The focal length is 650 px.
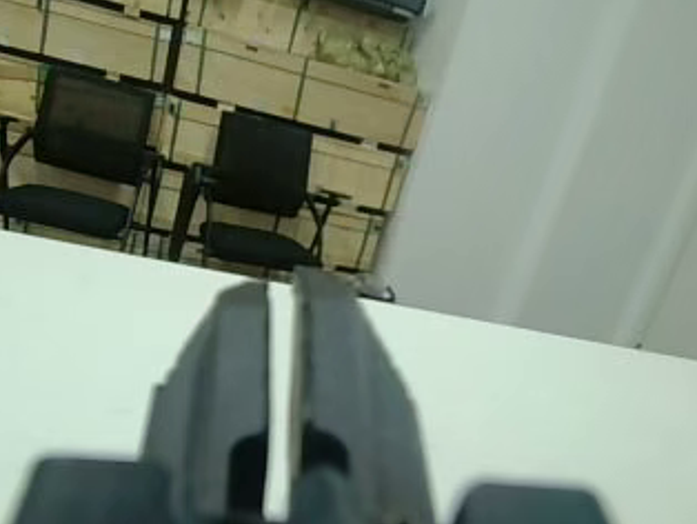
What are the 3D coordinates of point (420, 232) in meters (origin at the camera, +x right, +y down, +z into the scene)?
(0.309, -0.125, 2.955)

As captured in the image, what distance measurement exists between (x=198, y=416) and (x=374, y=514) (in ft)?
0.08

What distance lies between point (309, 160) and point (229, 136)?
35.6 cm

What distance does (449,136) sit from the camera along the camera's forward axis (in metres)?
2.90

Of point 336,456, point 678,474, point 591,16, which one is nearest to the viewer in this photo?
point 336,456

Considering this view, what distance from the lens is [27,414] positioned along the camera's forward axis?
1.043ft

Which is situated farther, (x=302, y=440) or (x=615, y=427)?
(x=615, y=427)

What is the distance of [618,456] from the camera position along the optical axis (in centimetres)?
48.8

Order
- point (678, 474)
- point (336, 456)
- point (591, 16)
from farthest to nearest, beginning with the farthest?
point (591, 16)
point (678, 474)
point (336, 456)

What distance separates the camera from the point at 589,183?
9.447 ft

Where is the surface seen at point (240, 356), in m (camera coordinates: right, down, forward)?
(-0.015, 0.013, 0.088)

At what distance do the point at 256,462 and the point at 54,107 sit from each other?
278.0 centimetres

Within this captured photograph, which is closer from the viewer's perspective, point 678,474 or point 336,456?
point 336,456

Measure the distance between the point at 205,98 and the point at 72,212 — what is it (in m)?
0.96

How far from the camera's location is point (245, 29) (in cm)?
296.1

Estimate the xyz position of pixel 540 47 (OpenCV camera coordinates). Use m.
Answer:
(0.745, -0.832, 2.829)

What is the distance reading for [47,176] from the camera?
103.00 inches

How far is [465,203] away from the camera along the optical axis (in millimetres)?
2937

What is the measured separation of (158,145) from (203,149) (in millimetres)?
196

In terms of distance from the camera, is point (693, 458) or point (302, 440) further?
point (693, 458)

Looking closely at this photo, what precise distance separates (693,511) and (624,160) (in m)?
2.65

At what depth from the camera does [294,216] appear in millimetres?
2938

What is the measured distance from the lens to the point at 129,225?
8.861 ft
